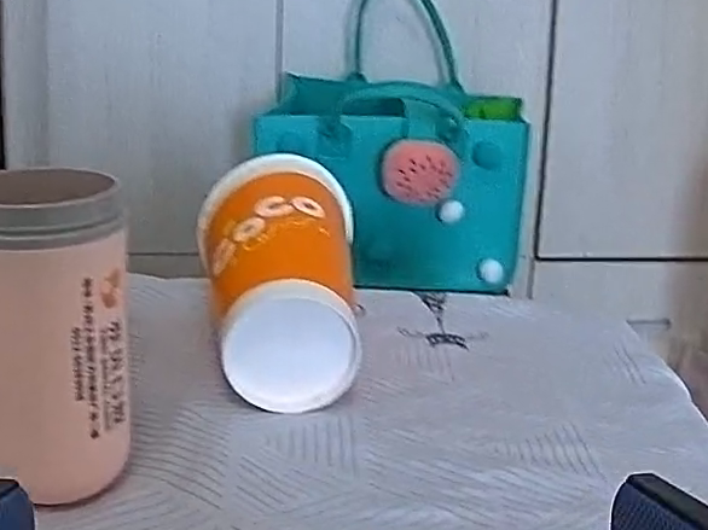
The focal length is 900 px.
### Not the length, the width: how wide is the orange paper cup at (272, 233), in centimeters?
About 6.5 centimeters

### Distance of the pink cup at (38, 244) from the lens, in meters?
About 0.272 meters

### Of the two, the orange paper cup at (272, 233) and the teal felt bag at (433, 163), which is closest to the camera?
The orange paper cup

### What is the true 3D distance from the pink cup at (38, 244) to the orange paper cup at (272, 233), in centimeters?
About 15.9 centimeters

